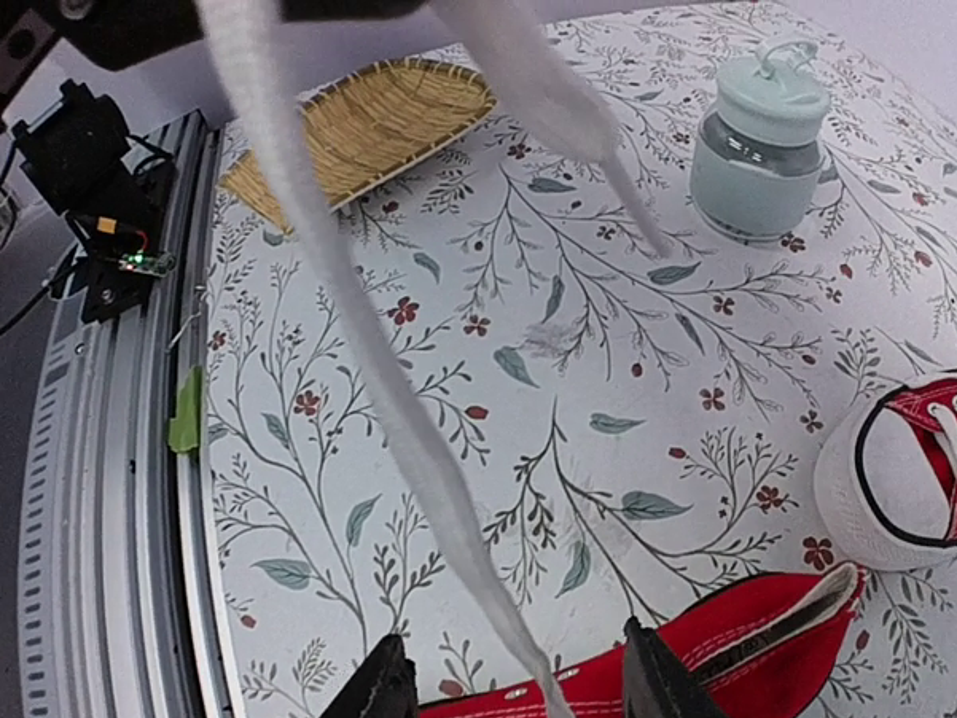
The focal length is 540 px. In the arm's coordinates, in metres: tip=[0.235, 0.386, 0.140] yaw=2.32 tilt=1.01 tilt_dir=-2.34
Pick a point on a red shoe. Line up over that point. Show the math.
Red shoe: at (758, 643)
Where the gripper would land: (544, 669)
Offset right in the picture ≈ 0.071 m
Offset up in the picture ≈ 0.000 m
Picture right, in the arm's axes = (cos(yaw), sin(yaw)) = (cos(2.32), sin(2.32)) = (-0.681, 0.732)
Picture up, in the arm's axes = (-sin(yaw), cos(yaw)) = (-0.732, -0.681)
Move = offset right × picture right + offset up × picture up = 0.071 × (-0.681, 0.732) + 0.000 × (-0.732, -0.681) = (-0.048, 0.052) m
New position = tip + move = (0.235, 0.386) + (-0.048, 0.052) = (0.187, 0.438) m
Distance to move = √((-0.048)² + 0.052²) = 0.071 m
Lined up to begin with (within 0.02 m)? 0.071 ≥ 0.02, so no
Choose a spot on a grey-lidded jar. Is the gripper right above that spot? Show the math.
Grey-lidded jar: at (758, 158)
Where the gripper would land: (544, 669)
Offset right in the picture ≈ 0.134 m
Offset up in the picture ≈ 0.235 m
Picture right, in the arm's axes = (cos(yaw), sin(yaw)) = (cos(2.32), sin(2.32)) = (-0.681, 0.732)
Picture up, in the arm's axes = (-sin(yaw), cos(yaw)) = (-0.732, -0.681)
Move = offset right × picture right + offset up × picture up = 0.134 × (-0.681, 0.732) + 0.235 × (-0.732, -0.681) = (-0.263, -0.062) m
New position = tip + move = (0.235, 0.386) + (-0.263, -0.062) = (-0.028, 0.324) m
Distance to move = √((-0.263)² + (-0.062)²) = 0.270 m
Lined up (within 0.02 m)? 0.270 ≥ 0.02, so no
